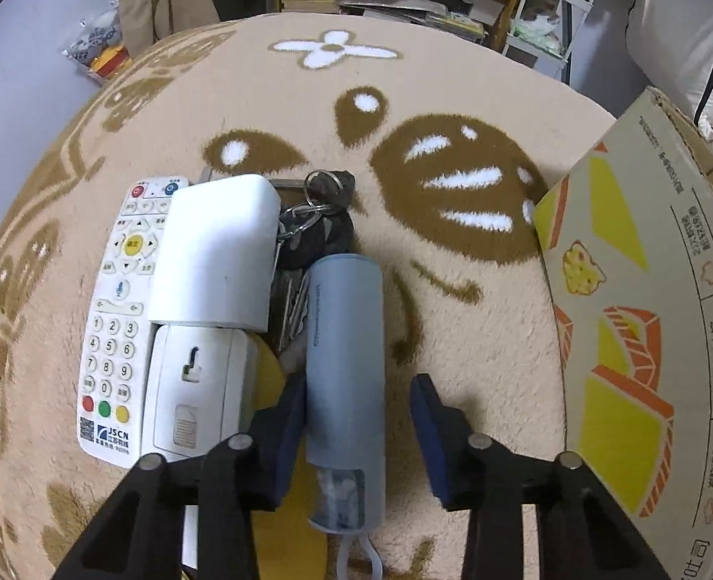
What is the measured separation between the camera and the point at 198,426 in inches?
4.00

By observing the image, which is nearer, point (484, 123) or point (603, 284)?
point (603, 284)

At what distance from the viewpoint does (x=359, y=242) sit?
0.507 ft

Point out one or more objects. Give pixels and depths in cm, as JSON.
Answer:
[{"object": "white block", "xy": [215, 256], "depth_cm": 11.2}, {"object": "blue cylinder case", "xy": [346, 377], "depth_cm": 10.8}, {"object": "beige rug", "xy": [465, 326], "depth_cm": 14.2}, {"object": "white remote", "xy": [111, 337], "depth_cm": 11.0}]

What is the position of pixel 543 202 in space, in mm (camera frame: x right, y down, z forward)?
(107, -51, 150)

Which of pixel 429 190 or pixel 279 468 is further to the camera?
pixel 429 190

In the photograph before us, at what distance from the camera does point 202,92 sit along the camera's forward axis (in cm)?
19.1

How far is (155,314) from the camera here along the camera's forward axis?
0.111 metres

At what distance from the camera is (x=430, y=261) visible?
153 mm

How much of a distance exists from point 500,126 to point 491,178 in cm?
6.2

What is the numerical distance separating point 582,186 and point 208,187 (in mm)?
172

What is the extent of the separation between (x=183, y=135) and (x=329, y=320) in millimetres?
167

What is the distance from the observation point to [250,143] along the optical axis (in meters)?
0.166

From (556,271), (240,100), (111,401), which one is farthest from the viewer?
(240,100)

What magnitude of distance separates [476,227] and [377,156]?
69 millimetres

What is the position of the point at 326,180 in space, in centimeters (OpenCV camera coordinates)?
(-1.5, -5.6, 15.1)

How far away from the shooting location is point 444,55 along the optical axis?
0.232 metres

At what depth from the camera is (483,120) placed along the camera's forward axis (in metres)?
0.191
